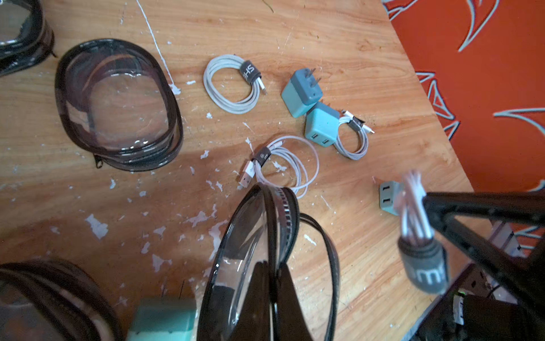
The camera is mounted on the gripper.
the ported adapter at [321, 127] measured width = 0.047 metres
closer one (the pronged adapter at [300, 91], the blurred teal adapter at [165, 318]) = the blurred teal adapter
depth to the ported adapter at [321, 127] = 0.252 metres
